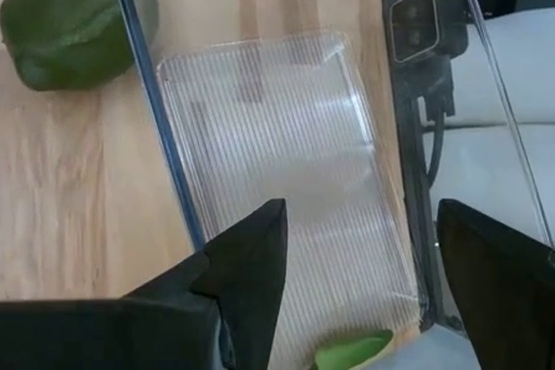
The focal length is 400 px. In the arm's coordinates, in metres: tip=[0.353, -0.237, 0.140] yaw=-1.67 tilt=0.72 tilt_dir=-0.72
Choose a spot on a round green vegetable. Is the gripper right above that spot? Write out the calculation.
Round green vegetable: pixel (77, 19)
Spot straight below the gripper: (234, 230)
Error right in the image ~ -0.085 m
Error up in the image ~ 0.088 m
Image right, in the arm's axes = (cos(yaw), sin(yaw)) = (cos(-1.67), sin(-1.67)) = (-0.099, -0.995)
Image up, in the arm's axes = (-sin(yaw), cos(yaw)) = (0.995, -0.099)
Move = error right * image right + error up * image up = -0.085 * (-0.099, -0.995) + 0.088 * (0.995, -0.099) = (0.096, 0.076) m
Goal = tip + move = (0.353, -0.237) + (0.096, 0.076) = (0.449, -0.161) m
Length of the move = sqrt(0.096**2 + 0.076**2) = 0.122 m
Lined up (within 0.02 m)? 0.122 >= 0.02, so no
